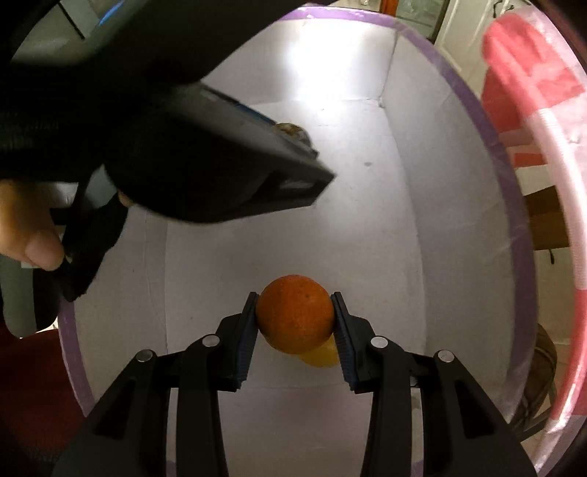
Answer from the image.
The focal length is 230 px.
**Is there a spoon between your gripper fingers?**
No, there isn't.

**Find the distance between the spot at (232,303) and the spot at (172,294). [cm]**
6.3 centimetres.

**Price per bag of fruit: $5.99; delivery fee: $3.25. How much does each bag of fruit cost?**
Each bag of fruit costs $5.99.

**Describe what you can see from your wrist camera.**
Your two black gripper fingers are at an orange, above a pale container with a purple rim. Something yellow is partly hidden behind the orange. A red and white striped surface is at the right, and a person's fingers are at the left edge.

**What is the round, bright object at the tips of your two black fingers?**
An orange.

